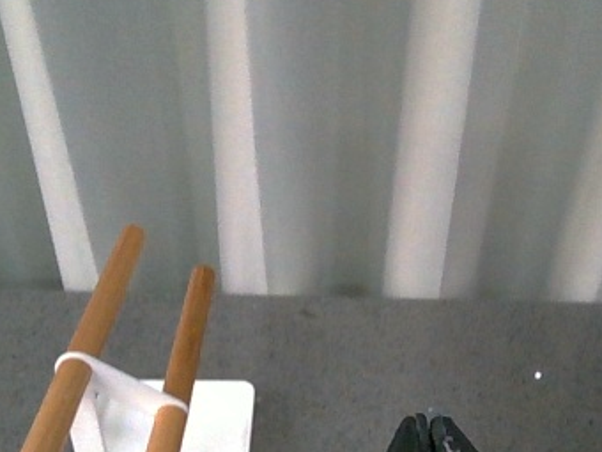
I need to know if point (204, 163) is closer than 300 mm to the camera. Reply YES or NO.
NO
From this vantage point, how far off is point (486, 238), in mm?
611 mm
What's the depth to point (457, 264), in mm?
613 mm
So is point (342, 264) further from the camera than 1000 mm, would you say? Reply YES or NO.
NO
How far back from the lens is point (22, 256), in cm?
66.1 cm
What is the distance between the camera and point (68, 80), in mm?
529 mm
